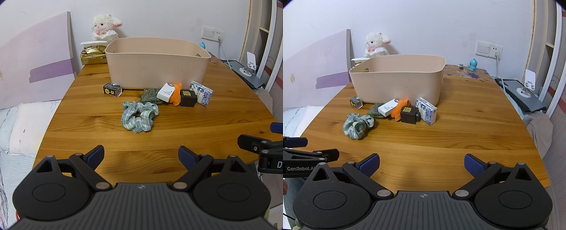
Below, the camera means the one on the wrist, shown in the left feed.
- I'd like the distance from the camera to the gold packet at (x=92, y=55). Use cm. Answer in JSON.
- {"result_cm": 49.5}
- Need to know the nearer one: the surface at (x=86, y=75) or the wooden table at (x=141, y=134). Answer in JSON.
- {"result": "wooden table at (x=141, y=134)"}
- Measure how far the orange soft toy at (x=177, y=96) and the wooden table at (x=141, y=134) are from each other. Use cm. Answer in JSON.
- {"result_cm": 13.0}
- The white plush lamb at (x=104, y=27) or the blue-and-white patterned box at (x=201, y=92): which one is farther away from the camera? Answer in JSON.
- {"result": "white plush lamb"}
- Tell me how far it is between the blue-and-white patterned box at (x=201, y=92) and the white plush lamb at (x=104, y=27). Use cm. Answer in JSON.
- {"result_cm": 52.3}
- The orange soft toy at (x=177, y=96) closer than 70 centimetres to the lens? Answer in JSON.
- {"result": true}
